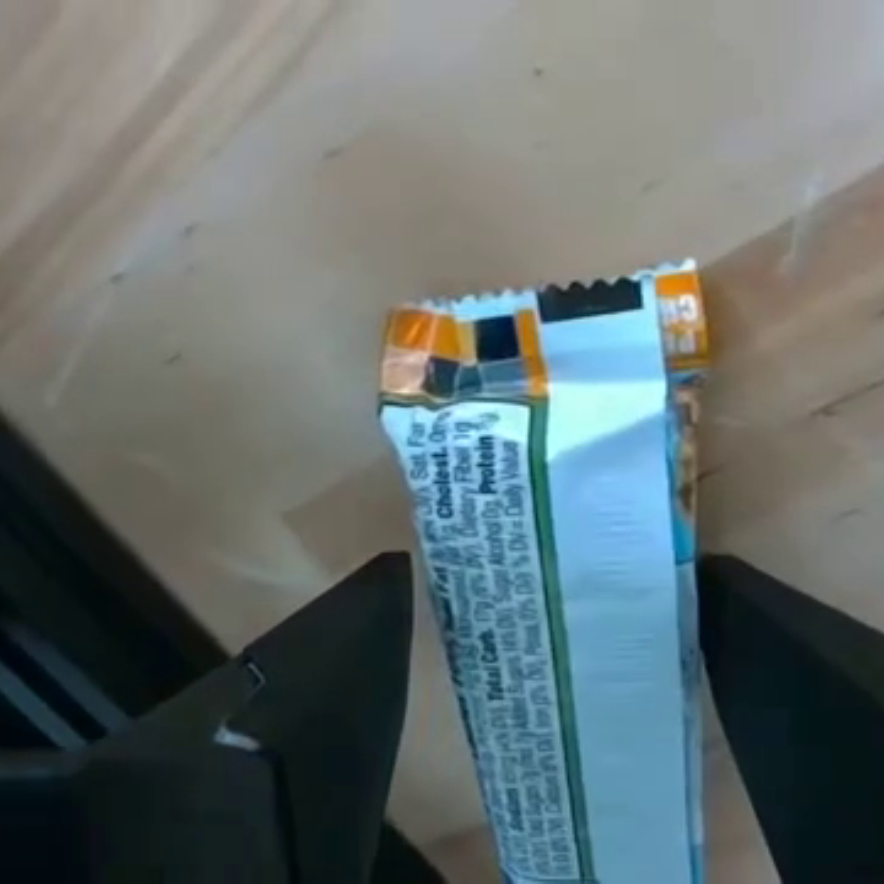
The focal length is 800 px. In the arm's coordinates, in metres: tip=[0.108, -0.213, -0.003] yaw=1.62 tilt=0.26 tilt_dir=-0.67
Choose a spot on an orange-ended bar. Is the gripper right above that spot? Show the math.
Orange-ended bar: at (553, 590)
Spot straight below the gripper: (558, 588)
Offset right in the image ≈ 0.000 m
Offset up in the image ≈ 0.009 m
Image right, in the arm's axes = (cos(yaw), sin(yaw)) = (cos(1.62), sin(1.62)) = (-0.049, 0.999)
Image up, in the arm's axes = (-sin(yaw), cos(yaw)) = (-0.999, -0.049)
Move = offset right × image right + offset up × image up = 0.000 × (-0.049, 0.999) + 0.009 × (-0.999, -0.049) = (-0.009, 0.000) m
New position = tip + move = (0.108, -0.213) + (-0.009, 0.000) = (0.099, -0.213) m
Length of the move = √((-0.009)² + 0.000²) = 0.009 m
Lined up (within 0.02 m)? 0.009 < 0.02, so yes
